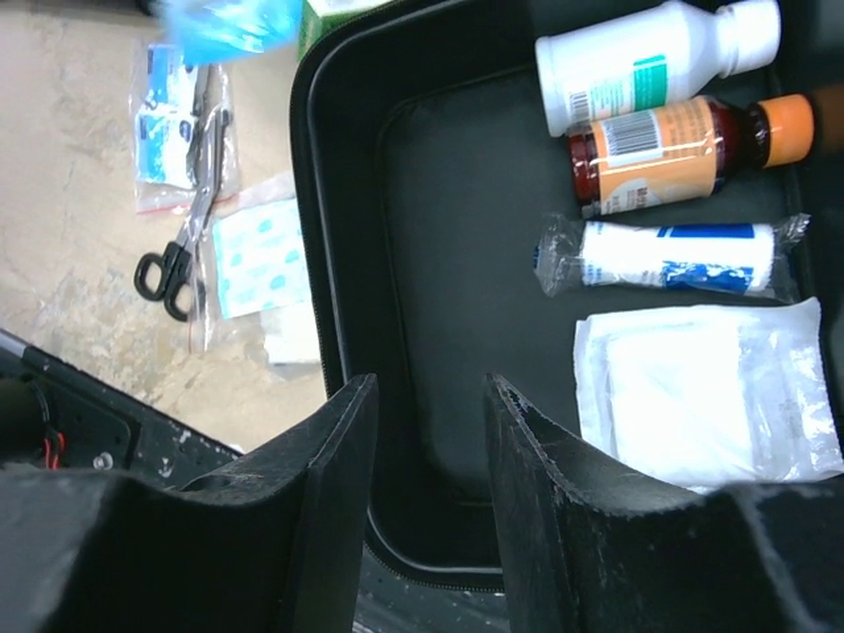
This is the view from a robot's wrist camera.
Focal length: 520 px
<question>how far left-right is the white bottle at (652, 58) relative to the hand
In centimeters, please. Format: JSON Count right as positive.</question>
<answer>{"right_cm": 9.6}</answer>
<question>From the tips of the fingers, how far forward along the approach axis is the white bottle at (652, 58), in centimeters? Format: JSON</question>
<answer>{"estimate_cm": 14.9}</answer>
